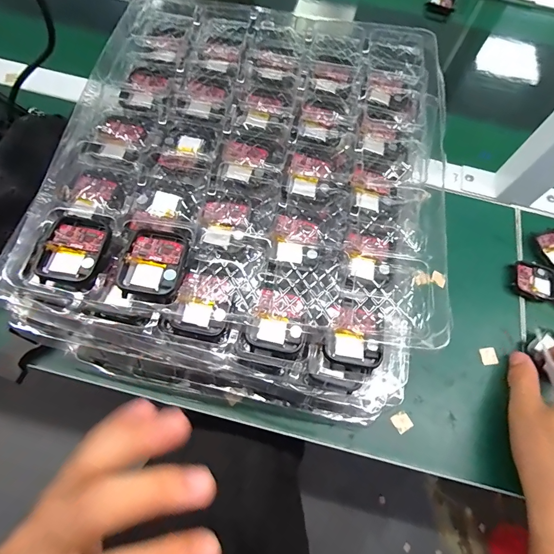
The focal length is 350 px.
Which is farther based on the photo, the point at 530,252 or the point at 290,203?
the point at 530,252

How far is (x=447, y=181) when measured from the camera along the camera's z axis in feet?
1.347

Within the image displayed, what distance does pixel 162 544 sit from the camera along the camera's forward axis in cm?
14.8

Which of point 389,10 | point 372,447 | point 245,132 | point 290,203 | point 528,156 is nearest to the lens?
point 290,203

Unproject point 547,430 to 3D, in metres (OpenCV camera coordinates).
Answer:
(0.203, 0.115, 0.261)

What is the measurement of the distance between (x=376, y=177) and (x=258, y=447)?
0.916ft

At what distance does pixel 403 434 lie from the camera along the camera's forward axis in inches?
11.80

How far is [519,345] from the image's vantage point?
1.104 feet

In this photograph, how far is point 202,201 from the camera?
0.242 meters

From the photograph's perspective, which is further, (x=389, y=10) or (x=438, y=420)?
(x=389, y=10)

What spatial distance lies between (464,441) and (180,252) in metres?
0.282

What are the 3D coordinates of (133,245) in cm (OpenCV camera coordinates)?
(-9.0, -2.0, 21.8)

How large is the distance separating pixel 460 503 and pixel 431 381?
2.723ft

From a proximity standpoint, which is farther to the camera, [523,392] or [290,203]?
[523,392]

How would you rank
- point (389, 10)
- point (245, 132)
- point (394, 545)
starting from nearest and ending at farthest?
point (245, 132)
point (389, 10)
point (394, 545)

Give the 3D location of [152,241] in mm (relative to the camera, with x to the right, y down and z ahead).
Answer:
(-80, -22, 222)

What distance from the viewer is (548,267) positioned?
36.6cm

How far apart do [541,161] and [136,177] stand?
0.378 m

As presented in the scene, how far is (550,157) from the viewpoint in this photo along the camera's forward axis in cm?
34.0

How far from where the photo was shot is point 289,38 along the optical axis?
0.984 feet

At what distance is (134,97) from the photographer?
28.3cm

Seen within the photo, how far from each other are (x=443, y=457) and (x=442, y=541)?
0.822 metres

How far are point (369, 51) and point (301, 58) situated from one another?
0.061m
